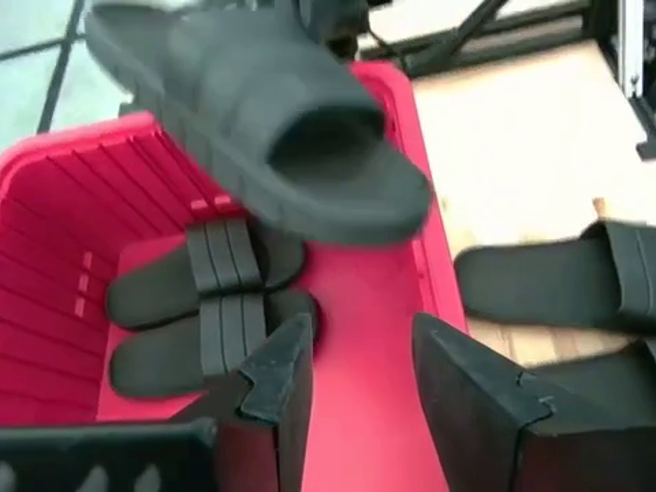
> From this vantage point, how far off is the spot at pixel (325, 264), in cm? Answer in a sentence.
Seen from the camera, the spot at pixel (325, 264) lies at a depth of 56.1 cm.
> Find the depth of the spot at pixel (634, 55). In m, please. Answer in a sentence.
In this image, the depth of the spot at pixel (634, 55) is roughly 0.590 m.
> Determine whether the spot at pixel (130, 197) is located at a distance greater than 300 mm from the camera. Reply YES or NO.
YES
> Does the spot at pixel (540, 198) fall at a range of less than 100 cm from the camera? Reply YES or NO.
YES
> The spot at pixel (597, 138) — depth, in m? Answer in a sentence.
The distance between the lens and the spot at pixel (597, 138) is 0.574 m.
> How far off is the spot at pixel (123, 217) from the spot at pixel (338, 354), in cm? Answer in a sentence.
The distance of the spot at pixel (338, 354) from the spot at pixel (123, 217) is about 32.8 cm.
